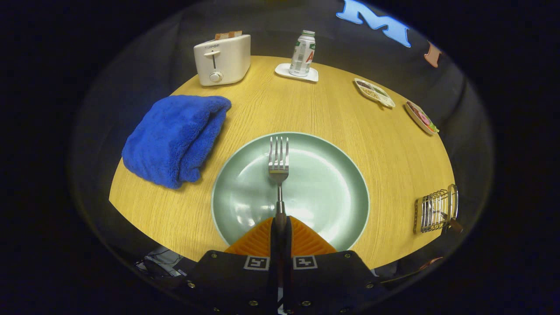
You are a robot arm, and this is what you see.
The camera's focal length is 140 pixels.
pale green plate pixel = (345,192)
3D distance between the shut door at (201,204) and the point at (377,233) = No shut door visible
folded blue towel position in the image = (175,140)
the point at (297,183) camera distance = 18.5 cm
